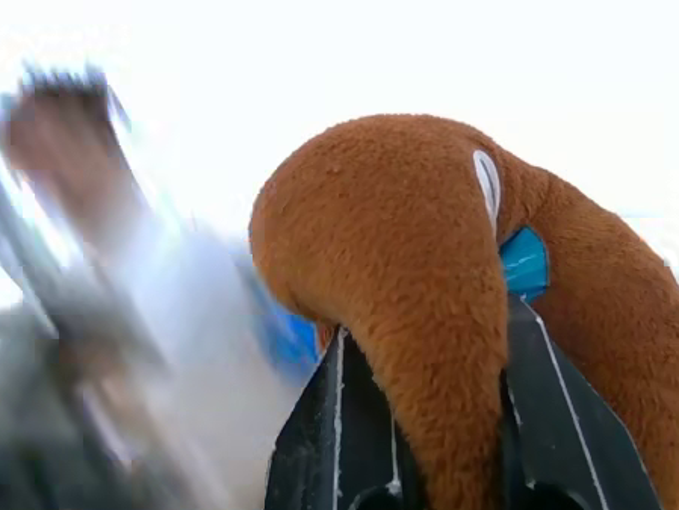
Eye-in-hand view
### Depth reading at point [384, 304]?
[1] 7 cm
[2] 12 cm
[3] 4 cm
[1] 7 cm

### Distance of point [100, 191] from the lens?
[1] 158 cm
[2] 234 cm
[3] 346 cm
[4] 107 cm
[4] 107 cm

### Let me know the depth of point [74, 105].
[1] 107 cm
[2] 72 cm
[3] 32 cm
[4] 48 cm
[1] 107 cm

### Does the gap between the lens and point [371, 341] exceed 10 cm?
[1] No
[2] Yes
[1] No

